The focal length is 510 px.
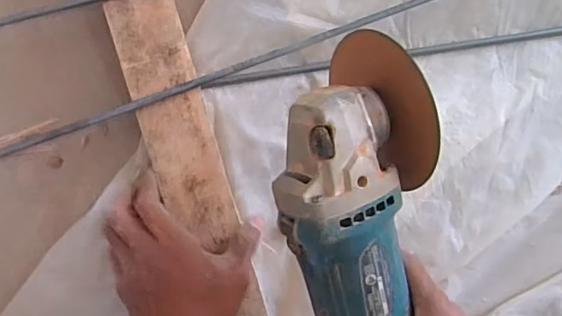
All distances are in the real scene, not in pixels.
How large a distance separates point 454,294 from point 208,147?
273mm

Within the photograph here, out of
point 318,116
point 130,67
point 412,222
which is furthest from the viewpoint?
point 412,222

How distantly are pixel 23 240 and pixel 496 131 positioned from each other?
0.431 metres

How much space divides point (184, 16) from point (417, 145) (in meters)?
0.249

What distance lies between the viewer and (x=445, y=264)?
47.0cm

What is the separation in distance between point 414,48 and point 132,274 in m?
0.315

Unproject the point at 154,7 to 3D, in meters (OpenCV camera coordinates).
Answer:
(-0.100, -0.121, 0.411)

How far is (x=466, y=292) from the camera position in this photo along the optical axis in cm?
48.0

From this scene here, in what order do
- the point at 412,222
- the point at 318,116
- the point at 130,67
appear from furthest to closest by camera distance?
the point at 412,222
the point at 130,67
the point at 318,116

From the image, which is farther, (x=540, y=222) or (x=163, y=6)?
(x=540, y=222)

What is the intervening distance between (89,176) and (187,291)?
0.151 m

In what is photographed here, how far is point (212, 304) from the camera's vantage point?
35.9cm

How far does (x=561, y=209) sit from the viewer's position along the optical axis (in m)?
0.500

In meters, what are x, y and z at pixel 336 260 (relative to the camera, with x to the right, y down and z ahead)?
(0.032, 0.059, 0.295)

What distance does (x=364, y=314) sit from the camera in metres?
0.302

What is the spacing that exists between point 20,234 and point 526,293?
0.469m

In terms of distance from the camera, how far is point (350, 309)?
303 millimetres

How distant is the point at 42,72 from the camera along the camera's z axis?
435mm

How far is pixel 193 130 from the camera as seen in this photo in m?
0.412

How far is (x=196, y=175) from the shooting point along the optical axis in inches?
16.23

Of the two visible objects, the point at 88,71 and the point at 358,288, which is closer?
the point at 358,288

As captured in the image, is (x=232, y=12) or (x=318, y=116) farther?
(x=232, y=12)

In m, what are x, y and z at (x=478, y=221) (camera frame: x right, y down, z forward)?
(0.184, 0.059, 0.469)
